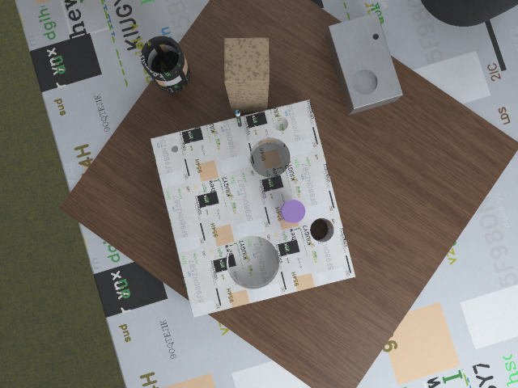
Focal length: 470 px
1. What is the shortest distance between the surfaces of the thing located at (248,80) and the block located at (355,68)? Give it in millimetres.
73
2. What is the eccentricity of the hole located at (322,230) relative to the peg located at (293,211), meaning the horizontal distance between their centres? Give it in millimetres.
36
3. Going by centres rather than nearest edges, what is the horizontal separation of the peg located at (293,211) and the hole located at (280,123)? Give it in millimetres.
88
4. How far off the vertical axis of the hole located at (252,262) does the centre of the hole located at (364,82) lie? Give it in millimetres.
213
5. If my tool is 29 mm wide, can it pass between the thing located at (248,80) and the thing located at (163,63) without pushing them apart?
Yes.
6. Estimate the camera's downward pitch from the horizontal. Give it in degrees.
87
